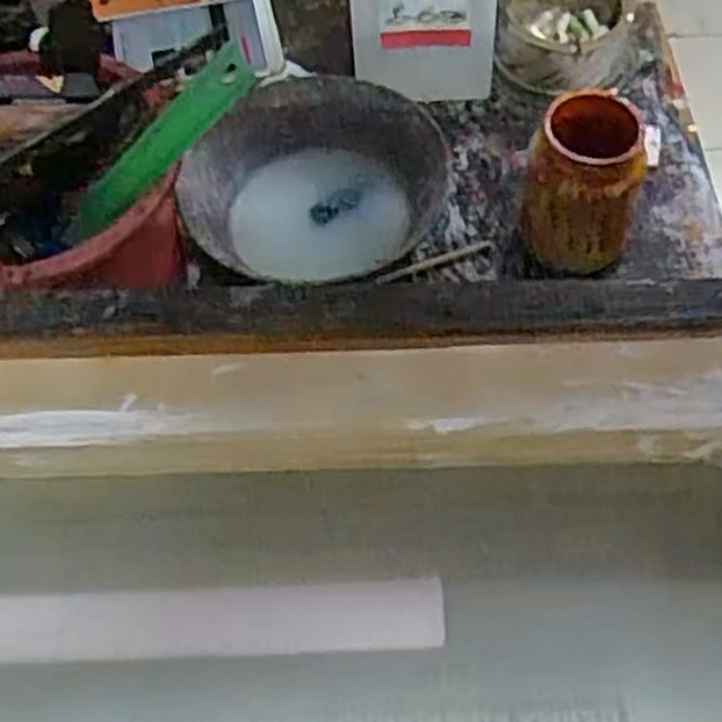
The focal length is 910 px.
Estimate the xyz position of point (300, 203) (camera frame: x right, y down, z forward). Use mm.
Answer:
(-38, -98, 568)

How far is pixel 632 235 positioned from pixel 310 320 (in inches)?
11.06

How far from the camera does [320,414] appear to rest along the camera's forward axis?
31.0 cm

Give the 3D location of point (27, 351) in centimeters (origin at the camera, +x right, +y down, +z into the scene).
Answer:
(-13.3, -0.4, 37.3)

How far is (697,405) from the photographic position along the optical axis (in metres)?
0.31

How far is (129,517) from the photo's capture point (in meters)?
0.33

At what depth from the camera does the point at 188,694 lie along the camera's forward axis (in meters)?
0.30

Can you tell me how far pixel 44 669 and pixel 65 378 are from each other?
9.5 cm

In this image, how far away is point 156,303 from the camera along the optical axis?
0.38 m

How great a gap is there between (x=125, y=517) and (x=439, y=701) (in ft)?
0.42

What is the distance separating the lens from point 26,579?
1.067ft

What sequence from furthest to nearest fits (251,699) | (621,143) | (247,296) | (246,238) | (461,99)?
(461,99), (246,238), (621,143), (247,296), (251,699)

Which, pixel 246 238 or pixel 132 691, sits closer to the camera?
pixel 132 691

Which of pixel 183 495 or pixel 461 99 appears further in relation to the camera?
pixel 461 99

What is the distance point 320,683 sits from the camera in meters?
0.30

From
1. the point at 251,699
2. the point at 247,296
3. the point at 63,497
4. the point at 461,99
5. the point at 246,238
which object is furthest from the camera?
the point at 461,99

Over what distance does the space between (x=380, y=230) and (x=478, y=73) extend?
0.14 meters

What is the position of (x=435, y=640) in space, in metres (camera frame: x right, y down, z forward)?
(0.025, 0.093, 0.309)

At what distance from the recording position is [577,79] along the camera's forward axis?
2.035ft

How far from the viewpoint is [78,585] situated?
1.061 ft

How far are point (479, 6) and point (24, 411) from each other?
0.40m

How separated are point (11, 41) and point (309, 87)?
0.21 m

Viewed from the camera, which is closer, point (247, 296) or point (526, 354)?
point (526, 354)
